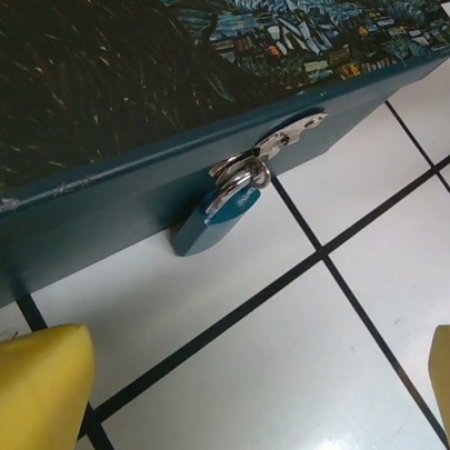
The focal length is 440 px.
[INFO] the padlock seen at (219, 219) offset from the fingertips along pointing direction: 4.2 cm
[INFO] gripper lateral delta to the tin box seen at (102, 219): 3.5 cm to the left
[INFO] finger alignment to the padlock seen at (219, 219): 1.2 cm to the left, then 0.6 cm up
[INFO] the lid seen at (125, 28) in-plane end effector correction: 2.6 cm to the left, then 6.2 cm up
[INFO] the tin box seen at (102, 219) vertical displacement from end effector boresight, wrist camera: 2.2 cm up
